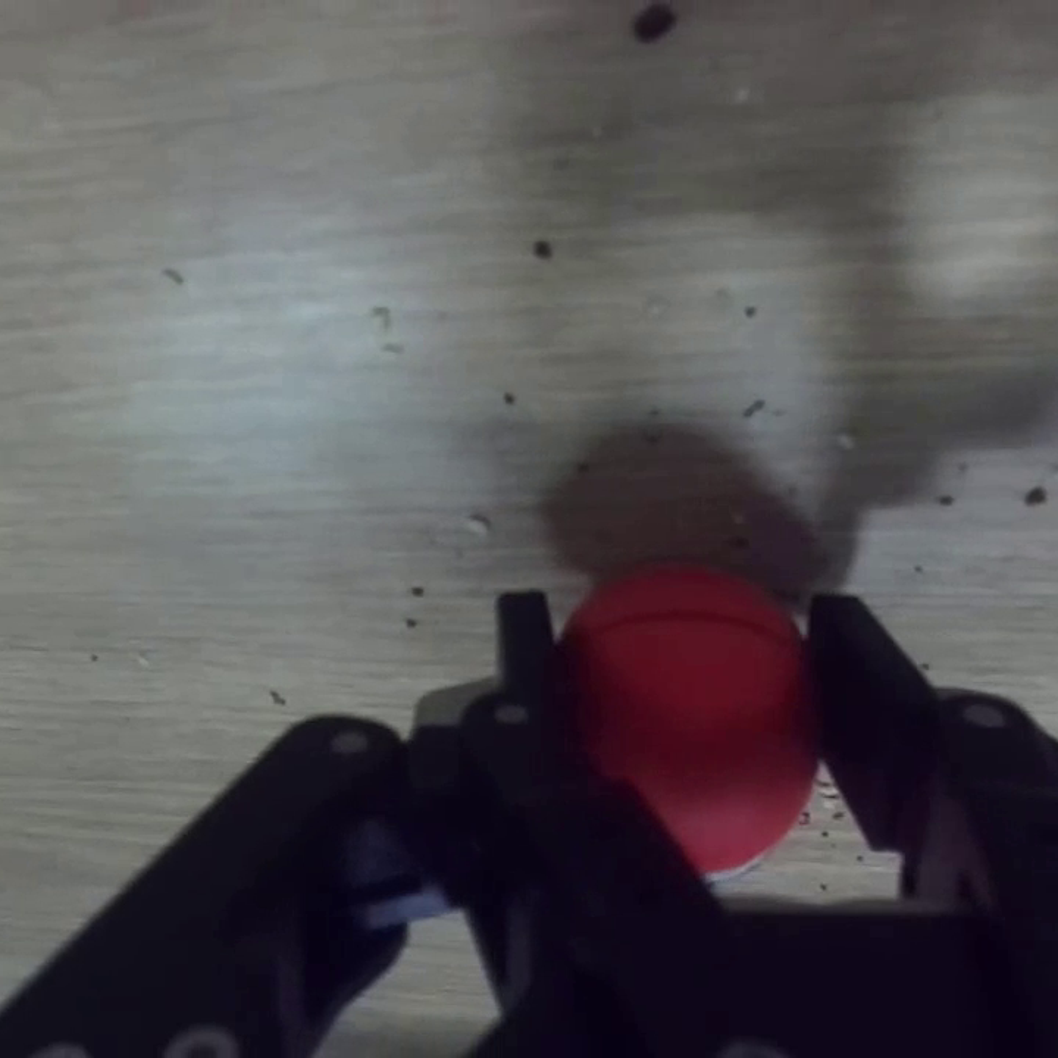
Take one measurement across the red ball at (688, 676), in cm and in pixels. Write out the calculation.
True span ≈ 4.4 cm
Edges: (665, 565), (729, 872)
Span in the image = √((729 - 665)² + (872 - 565)²) = 314 px
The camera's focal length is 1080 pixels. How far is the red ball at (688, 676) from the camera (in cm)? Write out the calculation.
Depth = focal length · true span / span in the image = 1080 · 4.4 / 314 = 15.1 cm
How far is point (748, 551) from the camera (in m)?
0.166
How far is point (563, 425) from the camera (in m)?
0.154
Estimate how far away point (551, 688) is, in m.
0.135
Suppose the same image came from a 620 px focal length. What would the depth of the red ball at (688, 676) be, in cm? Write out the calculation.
Depth = focal length · true span / span in the image = 620 · 4.4 / 314 = 8.7 cm
